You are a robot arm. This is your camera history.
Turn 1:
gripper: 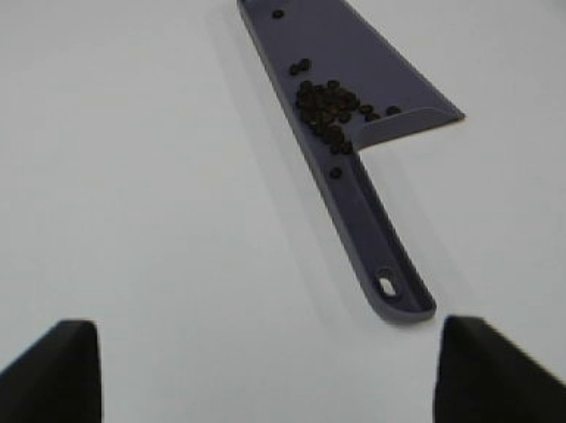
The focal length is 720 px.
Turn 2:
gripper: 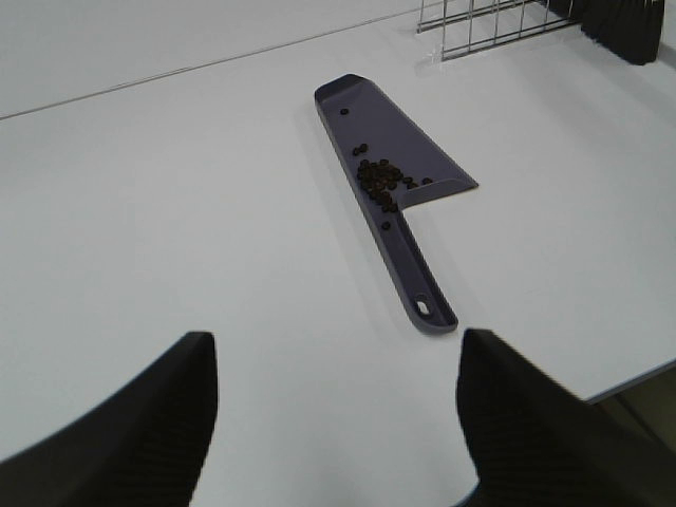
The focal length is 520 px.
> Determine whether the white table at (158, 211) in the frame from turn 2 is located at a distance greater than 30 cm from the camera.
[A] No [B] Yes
[B]
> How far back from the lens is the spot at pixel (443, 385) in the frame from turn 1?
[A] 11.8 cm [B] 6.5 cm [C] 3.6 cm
[A]
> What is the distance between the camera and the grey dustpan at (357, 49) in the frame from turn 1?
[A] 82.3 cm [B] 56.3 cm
[B]
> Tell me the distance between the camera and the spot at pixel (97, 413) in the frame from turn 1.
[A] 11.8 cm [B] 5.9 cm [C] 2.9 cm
[A]
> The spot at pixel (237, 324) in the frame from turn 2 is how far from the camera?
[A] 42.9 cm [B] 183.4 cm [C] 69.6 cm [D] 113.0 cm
[A]
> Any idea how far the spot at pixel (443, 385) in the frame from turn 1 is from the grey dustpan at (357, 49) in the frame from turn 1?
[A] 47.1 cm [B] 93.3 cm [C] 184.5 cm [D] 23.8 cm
[A]
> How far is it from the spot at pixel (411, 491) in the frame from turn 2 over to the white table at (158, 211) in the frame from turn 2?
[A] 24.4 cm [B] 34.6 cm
[B]
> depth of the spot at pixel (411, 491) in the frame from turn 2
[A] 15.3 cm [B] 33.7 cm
[B]
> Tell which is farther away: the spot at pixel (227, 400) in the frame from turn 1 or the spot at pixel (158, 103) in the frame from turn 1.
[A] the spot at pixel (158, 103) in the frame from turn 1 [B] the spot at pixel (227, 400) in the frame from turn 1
[A]
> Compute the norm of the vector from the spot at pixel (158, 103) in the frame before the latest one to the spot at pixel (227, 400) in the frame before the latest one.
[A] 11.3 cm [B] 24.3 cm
[B]
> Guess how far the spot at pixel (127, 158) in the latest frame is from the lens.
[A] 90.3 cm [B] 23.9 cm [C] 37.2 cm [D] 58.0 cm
[D]
